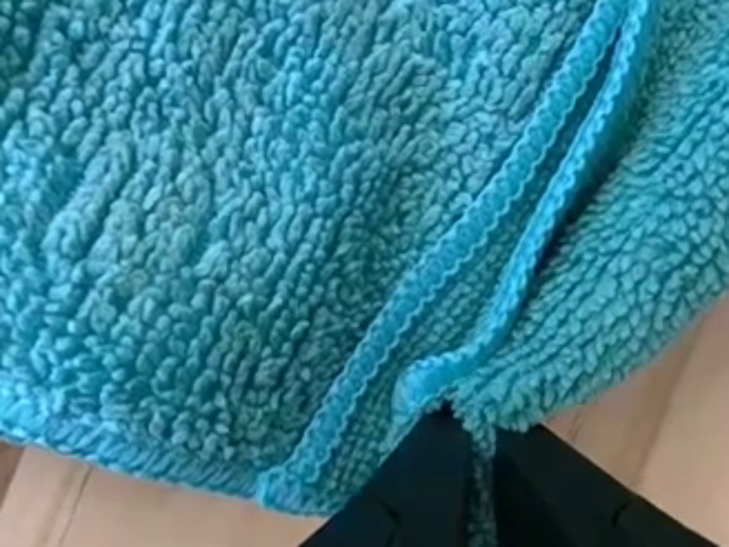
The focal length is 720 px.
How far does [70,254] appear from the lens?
87 millimetres

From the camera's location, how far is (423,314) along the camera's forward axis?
0.321 feet

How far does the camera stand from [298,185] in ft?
0.310

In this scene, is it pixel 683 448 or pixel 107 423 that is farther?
pixel 683 448

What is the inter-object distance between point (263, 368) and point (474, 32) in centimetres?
5.3

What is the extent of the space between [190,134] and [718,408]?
93 mm

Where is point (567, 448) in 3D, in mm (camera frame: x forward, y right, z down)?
(85, 25, 21)

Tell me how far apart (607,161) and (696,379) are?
4.0 centimetres

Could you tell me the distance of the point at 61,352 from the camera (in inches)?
3.43

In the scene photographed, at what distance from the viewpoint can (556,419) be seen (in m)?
0.106

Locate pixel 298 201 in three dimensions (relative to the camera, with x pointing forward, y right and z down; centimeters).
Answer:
(9.4, -0.8, -0.9)

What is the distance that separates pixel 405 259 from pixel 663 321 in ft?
0.121

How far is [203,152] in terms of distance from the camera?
9.2 cm

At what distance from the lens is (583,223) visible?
3.92 inches

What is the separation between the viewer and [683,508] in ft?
0.389

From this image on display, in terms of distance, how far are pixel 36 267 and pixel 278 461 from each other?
39mm

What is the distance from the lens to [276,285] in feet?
0.311

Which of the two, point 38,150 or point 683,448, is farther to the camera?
point 683,448

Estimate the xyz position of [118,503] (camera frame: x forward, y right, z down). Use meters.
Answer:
(0.088, -0.030, 0.028)
